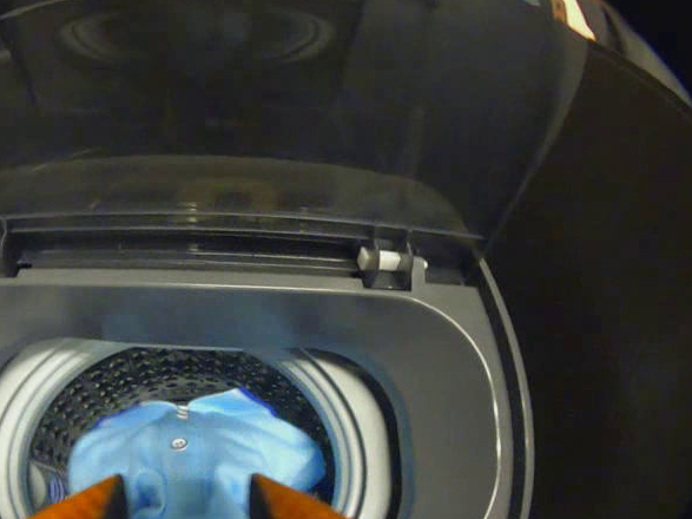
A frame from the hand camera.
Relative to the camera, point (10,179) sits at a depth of 155mm.
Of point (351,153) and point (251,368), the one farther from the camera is point (251,368).
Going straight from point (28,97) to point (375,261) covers 214mm.
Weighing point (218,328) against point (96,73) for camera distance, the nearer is point (96,73).
